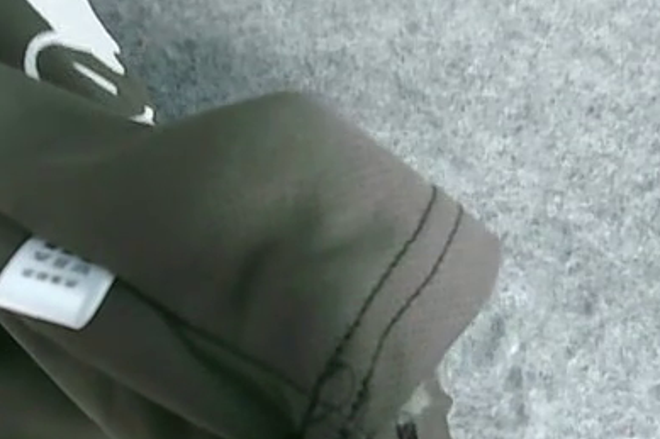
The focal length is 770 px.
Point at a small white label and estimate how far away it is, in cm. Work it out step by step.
Position in the image: (48, 283)
Edge pixels: (3, 266), (97, 309)
Apparent size = sqrt((97 - 3)^2 + (309 - 266)^2) = 103 px
Actual size: about 1.9 cm
Distance = focal length * actual size / apparent size = 770 * 1.9 / 103 = 14.2 cm
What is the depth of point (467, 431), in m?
0.231
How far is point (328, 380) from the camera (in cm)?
14.0
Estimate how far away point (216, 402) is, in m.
0.139
